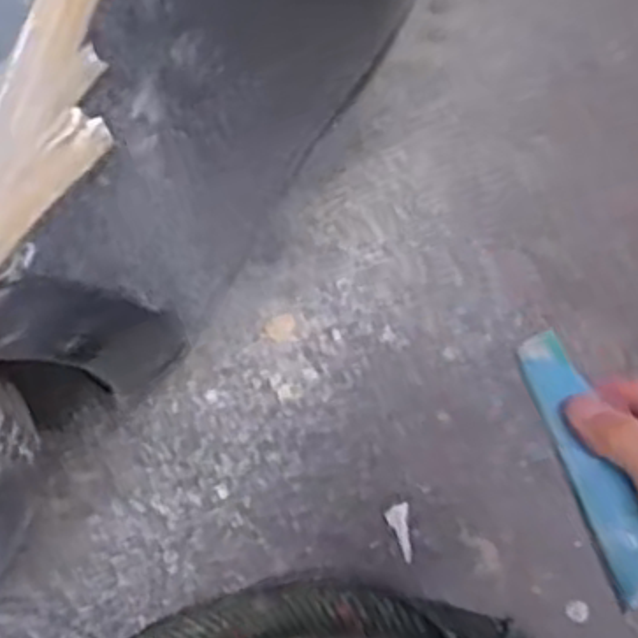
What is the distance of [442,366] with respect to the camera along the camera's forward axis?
99.4 cm

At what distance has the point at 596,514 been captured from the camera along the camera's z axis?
1.834 ft

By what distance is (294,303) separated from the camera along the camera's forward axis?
3.271 ft

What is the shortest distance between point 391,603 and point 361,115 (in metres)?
0.45

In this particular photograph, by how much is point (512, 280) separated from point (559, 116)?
0.17 metres

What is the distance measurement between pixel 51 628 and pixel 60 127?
1.945 feet

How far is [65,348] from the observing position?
489mm

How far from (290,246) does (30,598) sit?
15.06 inches

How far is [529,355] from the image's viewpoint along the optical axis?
597 millimetres

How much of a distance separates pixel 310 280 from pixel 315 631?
0.31 m

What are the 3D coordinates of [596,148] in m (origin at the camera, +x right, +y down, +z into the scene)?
(0.251, -0.155, 1.091)

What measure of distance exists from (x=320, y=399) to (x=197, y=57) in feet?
1.77

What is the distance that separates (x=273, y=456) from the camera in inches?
37.32

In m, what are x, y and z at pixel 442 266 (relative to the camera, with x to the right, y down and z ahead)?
(0.107, -0.046, 1.027)

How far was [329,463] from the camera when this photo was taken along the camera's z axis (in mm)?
948

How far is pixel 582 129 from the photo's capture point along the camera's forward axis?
43.32 inches

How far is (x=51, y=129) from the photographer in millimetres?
386

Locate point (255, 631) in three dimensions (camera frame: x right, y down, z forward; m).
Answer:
(-0.049, 0.244, 0.858)
